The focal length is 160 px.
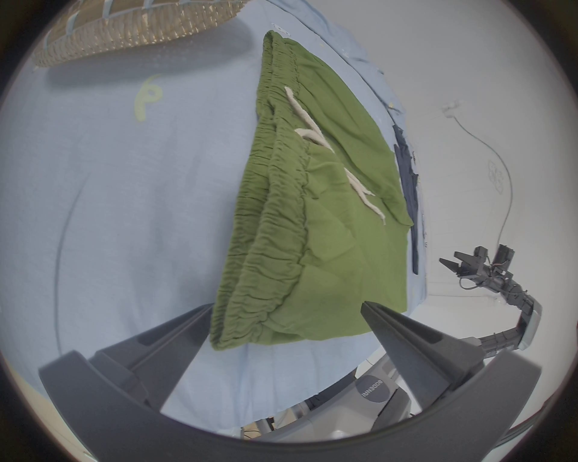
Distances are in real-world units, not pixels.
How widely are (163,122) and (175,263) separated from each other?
0.104 meters

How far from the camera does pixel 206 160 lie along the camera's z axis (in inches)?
3.99

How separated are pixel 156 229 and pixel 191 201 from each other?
1.15 inches

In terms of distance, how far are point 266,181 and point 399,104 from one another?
1.029 metres

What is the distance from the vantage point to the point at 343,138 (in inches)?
6.93

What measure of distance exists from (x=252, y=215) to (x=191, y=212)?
0.043 m

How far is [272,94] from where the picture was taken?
0.124 meters

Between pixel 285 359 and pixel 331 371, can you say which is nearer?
pixel 285 359

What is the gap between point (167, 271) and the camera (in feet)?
0.265

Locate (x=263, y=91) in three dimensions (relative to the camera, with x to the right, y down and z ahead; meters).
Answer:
(-0.026, -0.144, 0.126)

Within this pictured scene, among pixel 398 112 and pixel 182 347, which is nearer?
pixel 182 347

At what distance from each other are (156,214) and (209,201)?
3.7 cm

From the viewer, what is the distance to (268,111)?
0.123m

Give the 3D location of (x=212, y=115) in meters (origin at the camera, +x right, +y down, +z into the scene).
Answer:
(-0.065, -0.098, 0.104)

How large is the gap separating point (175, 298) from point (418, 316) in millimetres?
1131

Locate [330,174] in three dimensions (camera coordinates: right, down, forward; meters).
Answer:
(0.038, -0.052, 0.135)

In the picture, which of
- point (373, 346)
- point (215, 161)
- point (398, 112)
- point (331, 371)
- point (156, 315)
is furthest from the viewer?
point (398, 112)

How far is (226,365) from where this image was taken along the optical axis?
0.092m

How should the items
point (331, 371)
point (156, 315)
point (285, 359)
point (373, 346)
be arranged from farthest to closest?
point (373, 346) > point (331, 371) > point (285, 359) > point (156, 315)

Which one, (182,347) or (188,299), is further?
(188,299)

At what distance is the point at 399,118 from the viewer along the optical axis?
24.47 inches

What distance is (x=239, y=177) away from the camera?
0.117 metres

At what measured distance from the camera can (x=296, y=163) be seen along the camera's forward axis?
0.110 m
